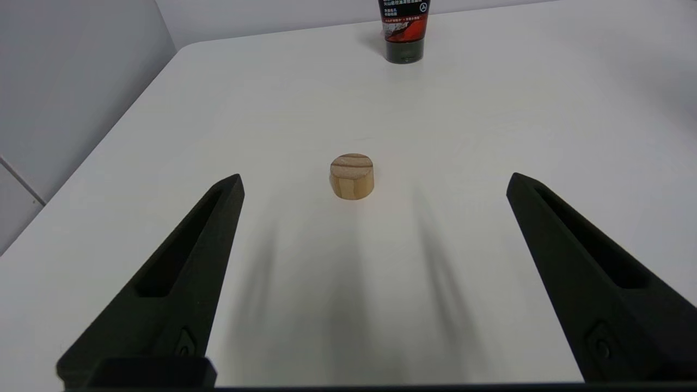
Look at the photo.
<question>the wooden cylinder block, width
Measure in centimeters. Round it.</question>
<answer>About 3 centimetres.</answer>
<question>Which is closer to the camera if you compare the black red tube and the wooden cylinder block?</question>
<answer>The wooden cylinder block.</answer>
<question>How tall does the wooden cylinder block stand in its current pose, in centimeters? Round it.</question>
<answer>About 2 centimetres.</answer>
